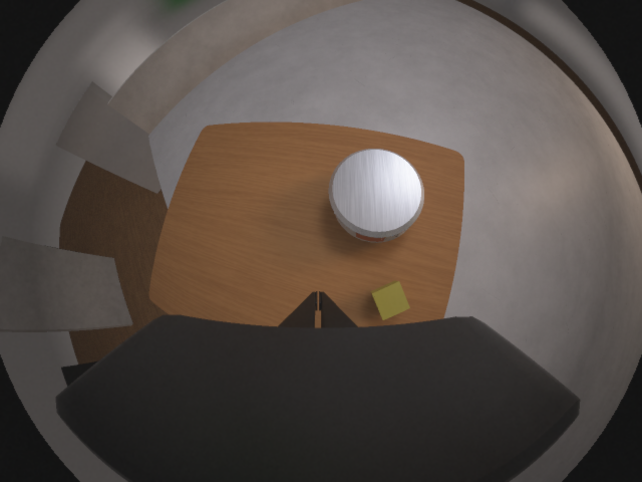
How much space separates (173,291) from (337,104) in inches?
13.10

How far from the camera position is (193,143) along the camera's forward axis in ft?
0.91

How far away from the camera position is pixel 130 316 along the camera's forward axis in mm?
1089

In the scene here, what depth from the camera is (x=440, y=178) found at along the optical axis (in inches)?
7.67

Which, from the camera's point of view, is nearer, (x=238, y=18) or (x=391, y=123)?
(x=391, y=123)

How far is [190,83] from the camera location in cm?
33.8

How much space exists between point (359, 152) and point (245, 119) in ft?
0.64

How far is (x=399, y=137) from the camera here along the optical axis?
0.692 ft

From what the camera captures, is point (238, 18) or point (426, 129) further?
point (238, 18)

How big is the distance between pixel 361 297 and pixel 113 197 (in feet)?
8.22

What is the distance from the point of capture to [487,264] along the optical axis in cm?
17.4

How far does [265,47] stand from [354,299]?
0.49 metres

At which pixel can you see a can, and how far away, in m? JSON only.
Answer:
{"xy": [376, 195], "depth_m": 0.169}

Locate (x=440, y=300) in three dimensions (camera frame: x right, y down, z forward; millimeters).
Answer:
(116, 58, 176)

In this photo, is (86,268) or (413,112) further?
(86,268)

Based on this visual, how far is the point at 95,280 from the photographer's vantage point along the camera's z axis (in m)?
0.93

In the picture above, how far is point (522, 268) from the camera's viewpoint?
0.533 ft

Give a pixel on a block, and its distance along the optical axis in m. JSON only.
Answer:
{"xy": [390, 299], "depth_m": 0.163}

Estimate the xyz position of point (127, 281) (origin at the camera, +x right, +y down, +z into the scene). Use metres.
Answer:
(-1.504, 0.316, 1.141)
